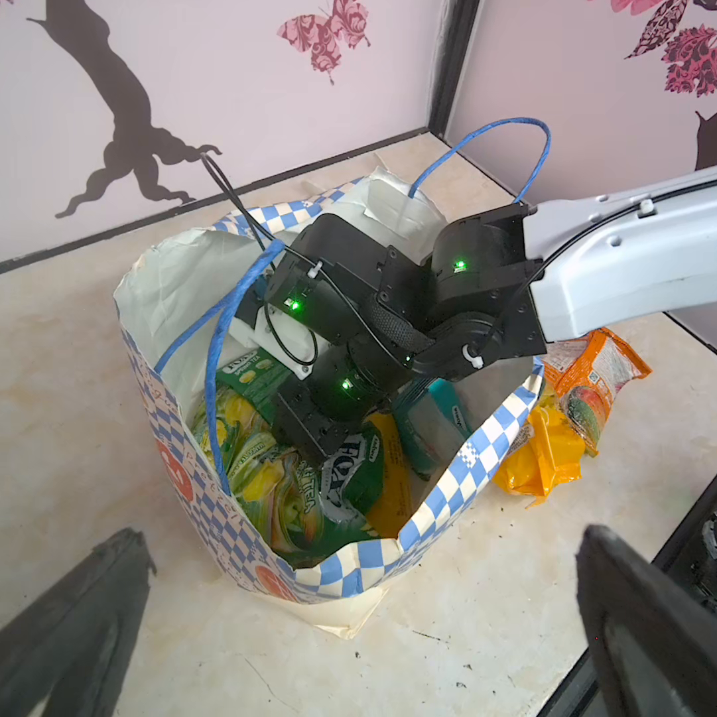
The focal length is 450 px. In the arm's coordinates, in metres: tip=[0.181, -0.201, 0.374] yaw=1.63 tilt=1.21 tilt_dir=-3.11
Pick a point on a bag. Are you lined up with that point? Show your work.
Bag: pixel (188, 269)
Where the gripper would land if lowered vertically: (312, 692)
Error right in the image ≈ -0.108 m
Error up in the image ≈ 0.210 m
Image right, in the arm's axes = (cos(yaw), sin(yaw)) = (cos(1.63), sin(1.63)) = (-0.059, 0.998)
Image up, in the arm's axes = (-sin(yaw), cos(yaw)) = (-0.998, -0.059)
Move = error right × image right + error up × image up = -0.108 × (-0.059, 0.998) + 0.210 × (-0.998, -0.059) = (-0.203, -0.120) m
Target = tip + move = (0.181, -0.201) + (-0.203, -0.120) = (-0.022, -0.321) m
Distance to move = √((-0.203)² + (-0.120)²) = 0.236 m
Lined up (within 0.02 m)? 0.236 ≥ 0.02, so no
